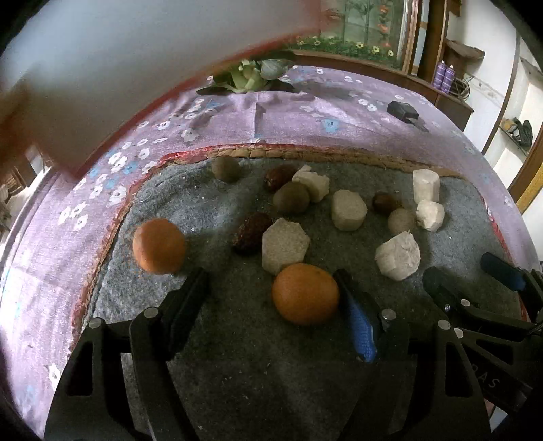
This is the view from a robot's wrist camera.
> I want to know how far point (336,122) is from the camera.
22.7 cm
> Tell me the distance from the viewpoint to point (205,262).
12.2 cm
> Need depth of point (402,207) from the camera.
14.1 cm
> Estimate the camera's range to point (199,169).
16.9 cm
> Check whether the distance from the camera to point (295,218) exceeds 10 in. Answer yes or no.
No
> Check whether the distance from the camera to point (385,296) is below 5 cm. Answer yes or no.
No
